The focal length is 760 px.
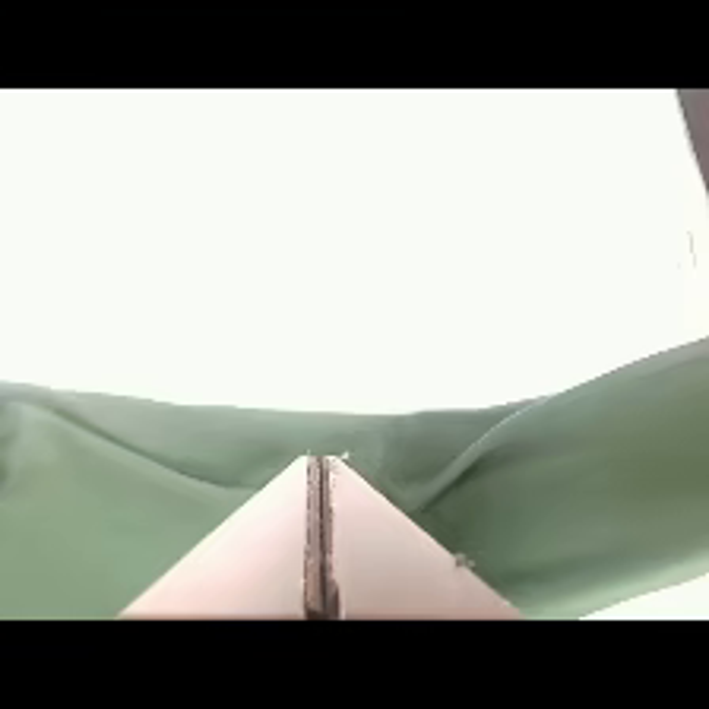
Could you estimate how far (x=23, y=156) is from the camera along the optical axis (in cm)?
43.6

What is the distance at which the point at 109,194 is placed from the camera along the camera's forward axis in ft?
1.51

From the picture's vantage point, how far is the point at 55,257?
0.44 meters

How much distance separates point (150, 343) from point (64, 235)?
0.262 ft

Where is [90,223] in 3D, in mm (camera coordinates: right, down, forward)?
(-144, -86, 455)

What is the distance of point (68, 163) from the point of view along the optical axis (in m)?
0.45

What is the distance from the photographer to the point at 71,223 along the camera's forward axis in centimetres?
44.9

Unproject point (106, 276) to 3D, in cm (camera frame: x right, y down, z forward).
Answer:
(-13.5, -5.4, 45.6)

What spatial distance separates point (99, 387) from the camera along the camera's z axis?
17.49 inches

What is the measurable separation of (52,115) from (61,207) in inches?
2.13

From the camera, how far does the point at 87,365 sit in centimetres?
44.2

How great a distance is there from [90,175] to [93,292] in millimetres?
71

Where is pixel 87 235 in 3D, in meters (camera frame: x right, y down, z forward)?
(-0.145, -0.078, 0.453)

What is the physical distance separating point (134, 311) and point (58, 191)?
0.270 ft

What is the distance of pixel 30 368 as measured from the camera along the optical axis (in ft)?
1.39

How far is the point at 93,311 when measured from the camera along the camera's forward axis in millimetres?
449
